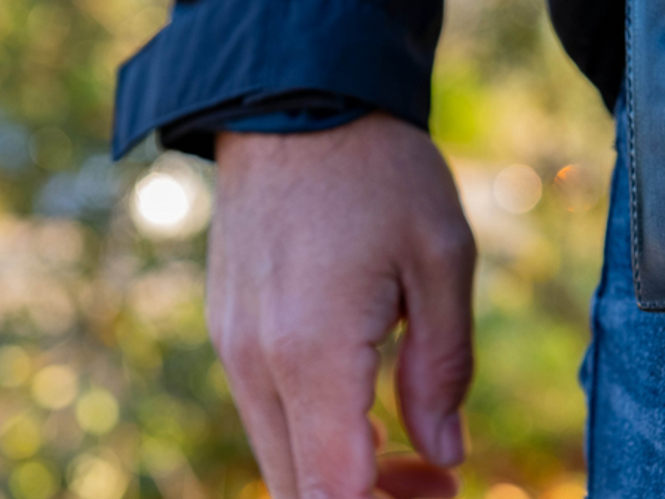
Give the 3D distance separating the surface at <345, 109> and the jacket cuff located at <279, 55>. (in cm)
3.1 cm
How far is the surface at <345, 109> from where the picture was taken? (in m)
0.507 m
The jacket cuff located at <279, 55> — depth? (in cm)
50.2 cm
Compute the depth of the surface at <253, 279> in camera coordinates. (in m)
0.499 m
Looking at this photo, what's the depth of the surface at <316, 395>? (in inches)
19.3 in
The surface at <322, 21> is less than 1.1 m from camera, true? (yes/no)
Yes
